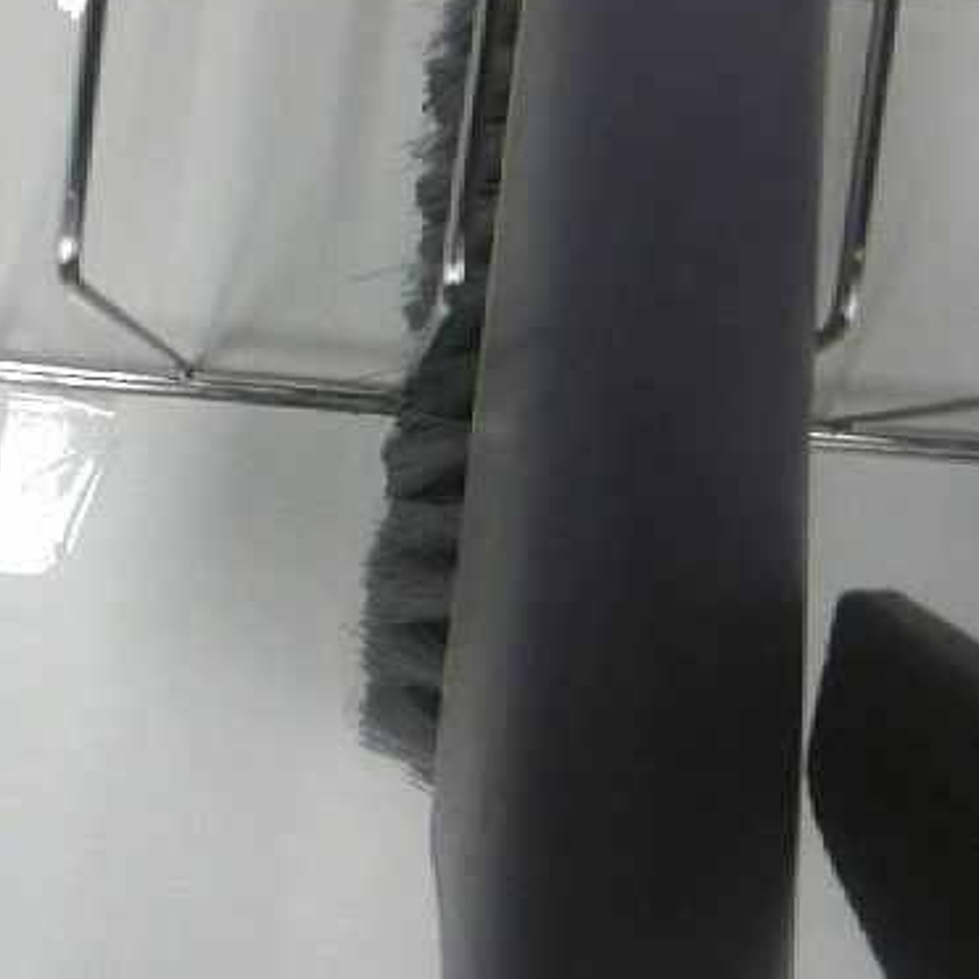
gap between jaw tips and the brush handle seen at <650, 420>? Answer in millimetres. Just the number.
36
